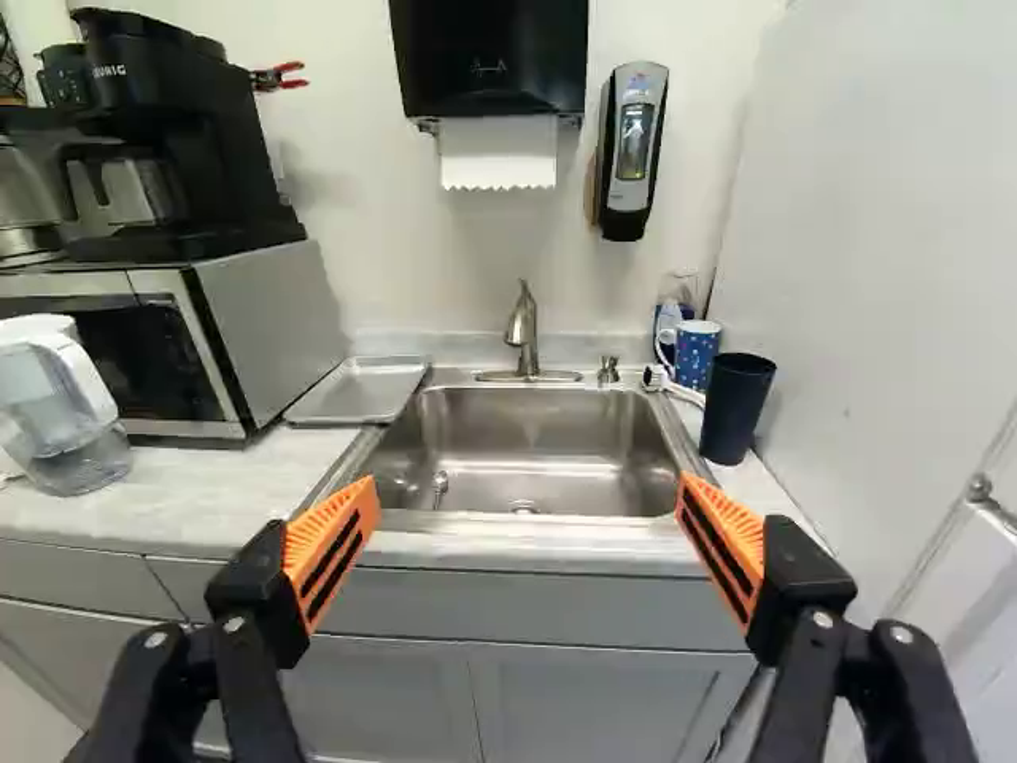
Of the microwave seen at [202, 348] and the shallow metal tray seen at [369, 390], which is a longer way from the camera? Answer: The shallow metal tray is the more distant one.
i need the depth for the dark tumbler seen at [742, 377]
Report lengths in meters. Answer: It's about 0.551 m away.
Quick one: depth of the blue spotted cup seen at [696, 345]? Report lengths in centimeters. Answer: Approximately 80.1 cm.
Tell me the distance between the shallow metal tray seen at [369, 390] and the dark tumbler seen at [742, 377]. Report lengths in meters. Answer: Approximately 0.749 m.
